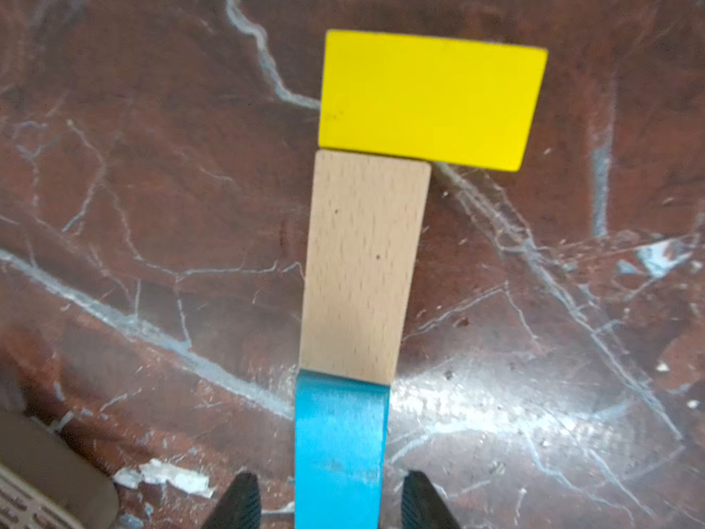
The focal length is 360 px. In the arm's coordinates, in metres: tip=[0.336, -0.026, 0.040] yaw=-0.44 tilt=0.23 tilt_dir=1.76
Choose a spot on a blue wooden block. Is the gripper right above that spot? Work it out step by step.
Blue wooden block: at (341, 411)
Going straight down, the gripper lands at: (339, 441)
Error right in the picture ≈ 0.001 m
Error up in the picture ≈ 0.010 m
Picture right, in the arm's axes = (cos(yaw), sin(yaw)) = (cos(-0.44), sin(-0.44)) = (0.905, -0.426)
Picture up, in the arm's axes = (-sin(yaw), cos(yaw)) = (0.426, 0.905)
Move = error right × picture right + error up × picture up = 0.001 × (0.905, -0.426) + 0.010 × (0.426, 0.905) = (0.005, 0.009) m
Goal = tip + move = (0.336, -0.026) + (0.005, 0.009) = (0.341, -0.017) m
Length of the move = √(0.005² + 0.009²) = 0.010 m
Lined up (within 0.02 m)? 0.010 < 0.02, so yes
